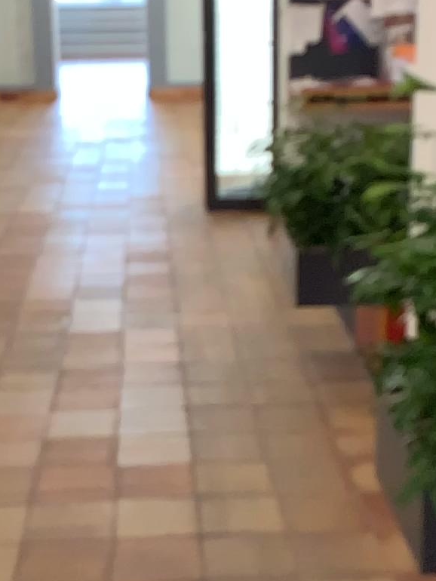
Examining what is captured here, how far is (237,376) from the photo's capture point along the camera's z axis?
15.0 ft

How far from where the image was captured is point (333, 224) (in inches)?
176

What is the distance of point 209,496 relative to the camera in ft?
12.0

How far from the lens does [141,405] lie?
4.33m

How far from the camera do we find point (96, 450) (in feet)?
13.0
